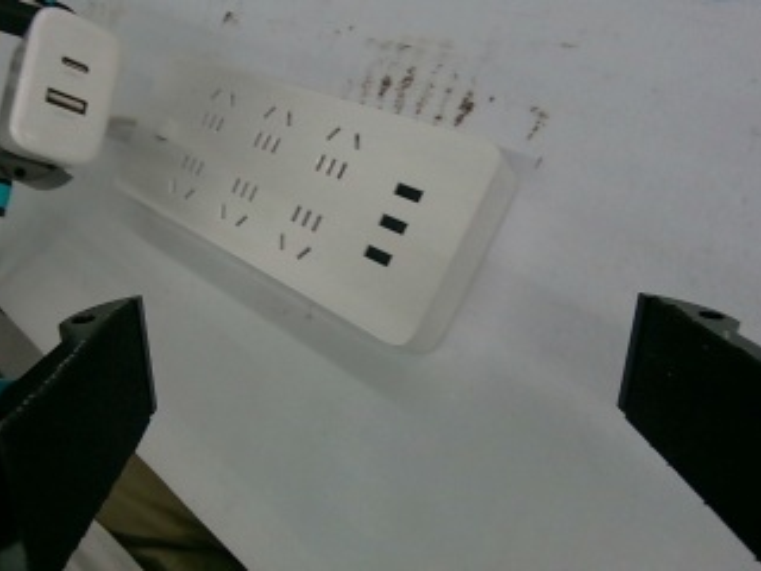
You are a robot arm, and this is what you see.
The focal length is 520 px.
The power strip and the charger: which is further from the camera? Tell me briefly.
The power strip, I'd say.
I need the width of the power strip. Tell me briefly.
Roughly 0.085 m.
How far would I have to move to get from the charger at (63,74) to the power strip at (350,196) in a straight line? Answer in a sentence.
It comes to 0.113 m.
